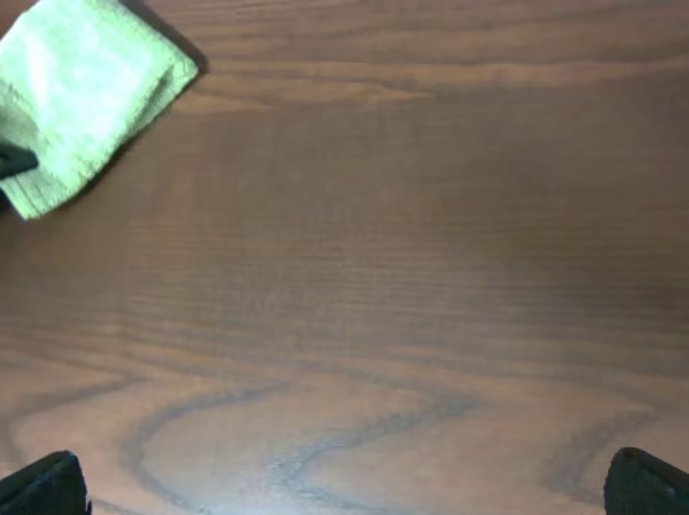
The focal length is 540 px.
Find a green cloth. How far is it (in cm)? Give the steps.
Location: (78, 93)
Edge pixels: (6, 35), (117, 149)
Size in the image = √((117 − 6)² + (149 − 35)²) = 159 px
Actual size ≈ 10.7 cm
Depth = focal length × actual size / size in the image = 540 × 10.7 / 159 = 36.3 cm
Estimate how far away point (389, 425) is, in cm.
28.3
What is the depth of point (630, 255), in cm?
27.5
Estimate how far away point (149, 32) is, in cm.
36.2
